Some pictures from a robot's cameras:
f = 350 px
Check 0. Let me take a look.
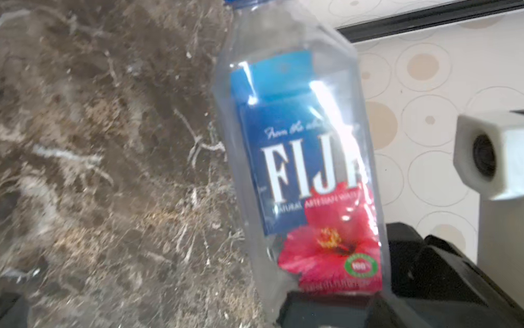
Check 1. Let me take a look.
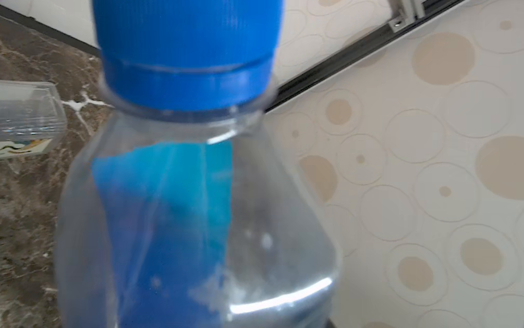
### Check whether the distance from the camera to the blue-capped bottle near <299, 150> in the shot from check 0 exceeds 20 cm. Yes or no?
No.

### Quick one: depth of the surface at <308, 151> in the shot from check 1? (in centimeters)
Approximately 87.7 cm.

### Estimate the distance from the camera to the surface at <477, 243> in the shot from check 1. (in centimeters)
Approximately 73.7 cm.

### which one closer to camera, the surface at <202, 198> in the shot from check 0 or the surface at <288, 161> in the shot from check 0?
The surface at <288, 161> in the shot from check 0.

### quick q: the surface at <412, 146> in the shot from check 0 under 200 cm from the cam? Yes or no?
Yes.

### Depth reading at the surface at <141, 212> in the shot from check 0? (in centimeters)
Approximately 24.4 cm.

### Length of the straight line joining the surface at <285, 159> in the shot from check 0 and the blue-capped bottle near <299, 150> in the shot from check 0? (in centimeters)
Approximately 0.6 cm.

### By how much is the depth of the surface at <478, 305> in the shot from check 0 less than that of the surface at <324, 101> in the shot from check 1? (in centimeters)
70.2 cm.

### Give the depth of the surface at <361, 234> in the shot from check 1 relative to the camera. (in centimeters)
Approximately 81.7 cm.

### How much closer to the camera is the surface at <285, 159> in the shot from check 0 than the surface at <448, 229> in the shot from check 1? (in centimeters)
62.1 cm.

